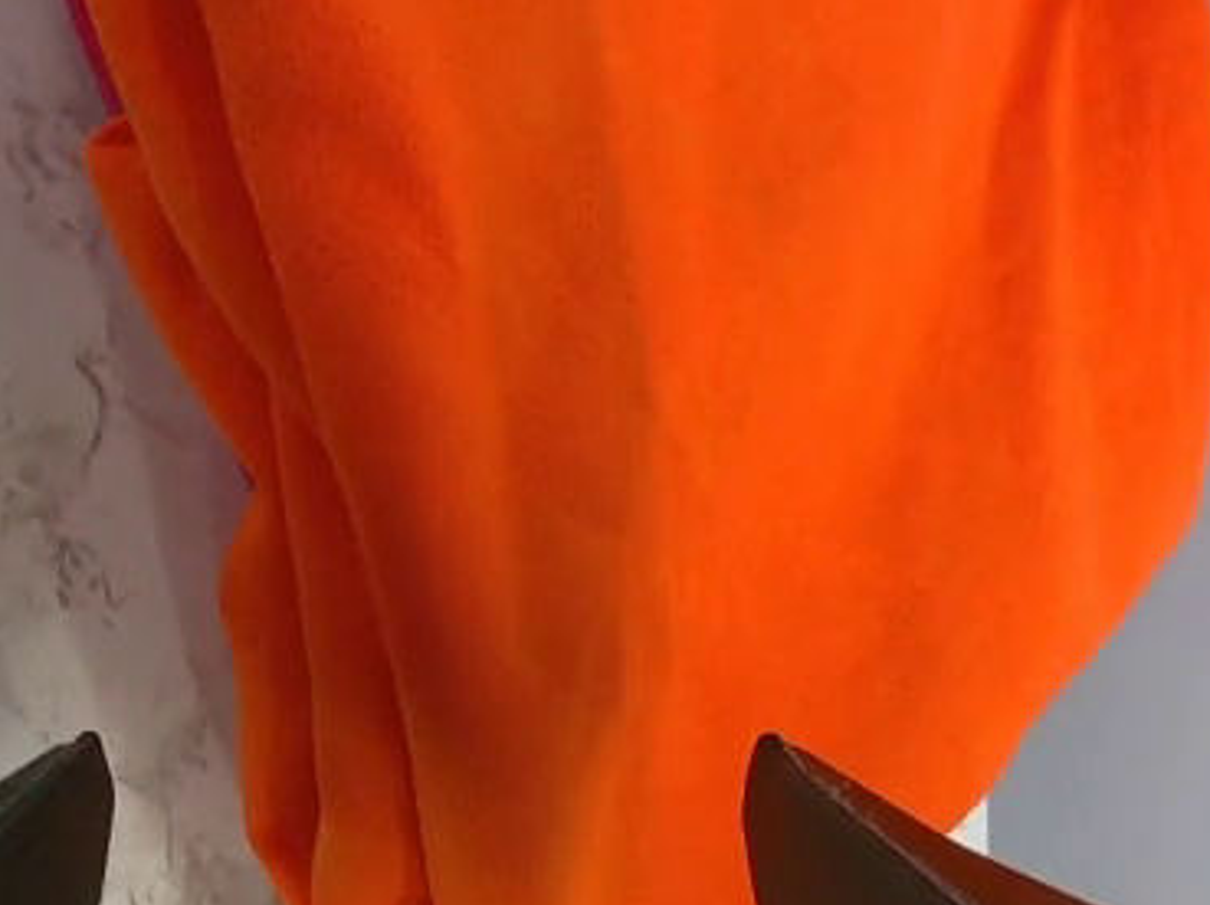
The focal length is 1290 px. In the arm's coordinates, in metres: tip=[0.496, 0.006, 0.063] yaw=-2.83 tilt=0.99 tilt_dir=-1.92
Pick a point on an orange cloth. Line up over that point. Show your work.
Orange cloth: at (664, 221)
Where the gripper would land: (419, 778)
Error right in the picture ≈ 0.027 m
Error up in the picture ≈ 0.064 m
Picture right, in the arm's axes = (cos(yaw), sin(yaw)) = (cos(-2.83), sin(-2.83)) = (-0.952, -0.307)
Picture up, in the arm's axes = (-sin(yaw), cos(yaw)) = (0.307, -0.952)
Move = error right * picture right + error up * picture up = 0.027 * (-0.952, -0.307) + 0.064 * (0.307, -0.952) = (-0.006, -0.069) m
New position = tip + move = (0.496, 0.006) + (-0.006, -0.069) = (0.490, -0.063) m
Distance to move = sqrt((-0.006)^2 + (-0.069)^2) = 0.069 m
Lined up already (within 0.02 m)? 0.069 >= 0.02, so no
